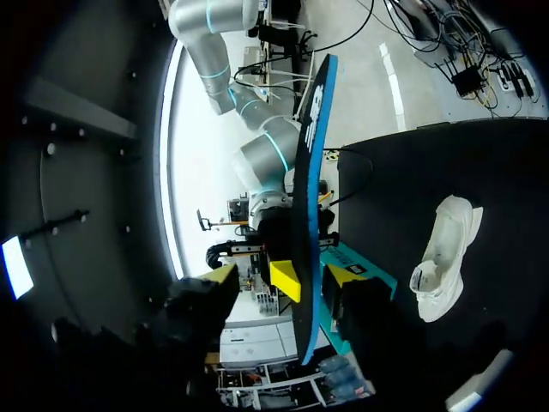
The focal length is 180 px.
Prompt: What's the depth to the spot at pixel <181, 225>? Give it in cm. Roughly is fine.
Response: 308 centimeters

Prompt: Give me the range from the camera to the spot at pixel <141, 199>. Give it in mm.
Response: 2538 millimeters

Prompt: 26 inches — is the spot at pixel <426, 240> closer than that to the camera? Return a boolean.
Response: true

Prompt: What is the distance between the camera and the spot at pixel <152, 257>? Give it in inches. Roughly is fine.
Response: 106 inches

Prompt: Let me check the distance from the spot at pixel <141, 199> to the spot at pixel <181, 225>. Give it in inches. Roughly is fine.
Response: 37 inches

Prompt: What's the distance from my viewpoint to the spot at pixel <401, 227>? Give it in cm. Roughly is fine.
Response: 41 centimeters

